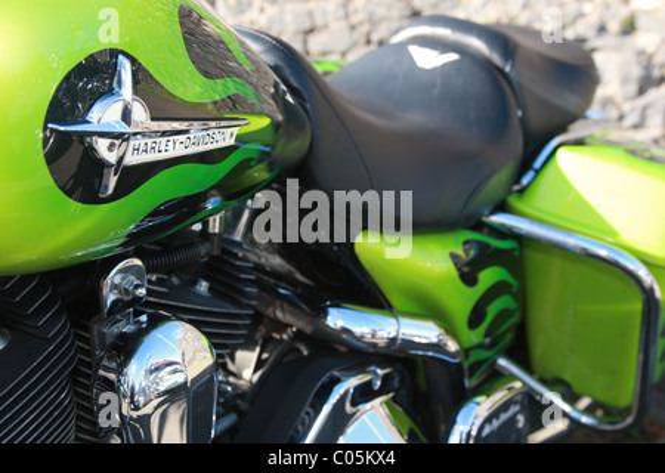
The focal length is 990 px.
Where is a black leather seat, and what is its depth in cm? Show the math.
Location: (436, 111)
Opposite edges: (312, 123), (590, 99)
Size in the image = √((590 − 312)² + (123 − 99)²) = 279 px
True size ≈ 37.4 cm
Depth = focal length × true size ÷ size in the image = 990 × 37.4 ÷ 279 = 132.7 cm
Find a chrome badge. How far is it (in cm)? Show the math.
Location: (139, 133)
Opposite edges: (48, 126), (235, 136)
Size in the image = √((235 − 48)² + (136 − 126)²) = 187 px
True size ≈ 17.4 cm
Depth = focal length × true size ÷ size in the image = 990 × 17.4 ÷ 187 = 92.1 cm
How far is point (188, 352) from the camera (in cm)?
103.5
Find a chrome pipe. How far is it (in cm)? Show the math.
Location: (390, 333)
Opposite edges: (321, 317), (460, 349)
Size in the image = √((460 − 321)² + (349 − 317)²) = 143 px
True size ≈ 17.6 cm
Depth = focal length × true size ÷ size in the image = 990 × 17.6 ÷ 143 = 121.8 cm
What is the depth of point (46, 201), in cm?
88.6
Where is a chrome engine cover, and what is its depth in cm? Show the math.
Location: (157, 383)
Opposite edges: (151, 442), (164, 315)
Size in the image = √((164 − 151)² + (442 − 315)²) = 128 px
True size ≈ 13.3 cm
Depth = focal length × true size ÷ size in the image = 990 × 13.3 ÷ 128 = 102.9 cm
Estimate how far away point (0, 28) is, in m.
0.856
